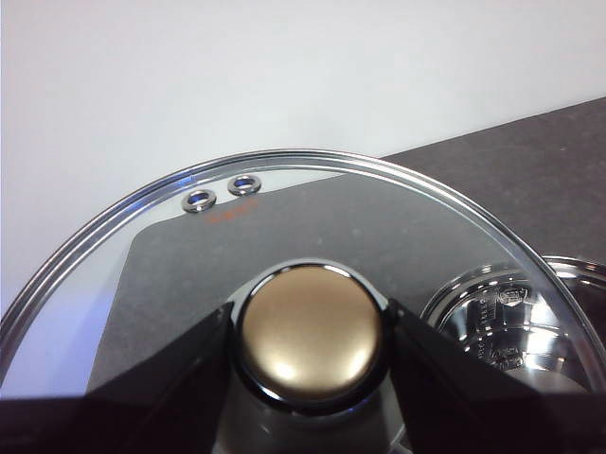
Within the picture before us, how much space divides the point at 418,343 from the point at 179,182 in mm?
147

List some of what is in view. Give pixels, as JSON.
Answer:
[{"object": "glass lid", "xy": [285, 202]}]

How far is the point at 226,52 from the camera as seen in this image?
71.1 cm

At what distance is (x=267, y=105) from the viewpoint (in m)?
0.787

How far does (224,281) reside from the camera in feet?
2.220

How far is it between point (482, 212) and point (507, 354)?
285 millimetres

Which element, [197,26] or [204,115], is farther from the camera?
[204,115]

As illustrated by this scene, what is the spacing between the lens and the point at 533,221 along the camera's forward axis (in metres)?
0.672

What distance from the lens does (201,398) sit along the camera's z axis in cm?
9.6

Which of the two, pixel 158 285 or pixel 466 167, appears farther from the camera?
pixel 466 167

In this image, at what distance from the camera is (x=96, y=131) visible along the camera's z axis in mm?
746

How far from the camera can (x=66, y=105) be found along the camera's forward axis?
2.320 feet

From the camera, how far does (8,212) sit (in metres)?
0.813

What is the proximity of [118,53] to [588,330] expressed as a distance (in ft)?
2.366

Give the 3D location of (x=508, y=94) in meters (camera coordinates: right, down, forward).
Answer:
(0.400, -0.269, 0.870)

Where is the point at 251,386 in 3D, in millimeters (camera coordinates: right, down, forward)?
(-14, 38, 103)

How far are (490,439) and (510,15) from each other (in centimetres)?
87.4

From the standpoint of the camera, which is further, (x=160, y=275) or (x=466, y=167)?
(x=466, y=167)
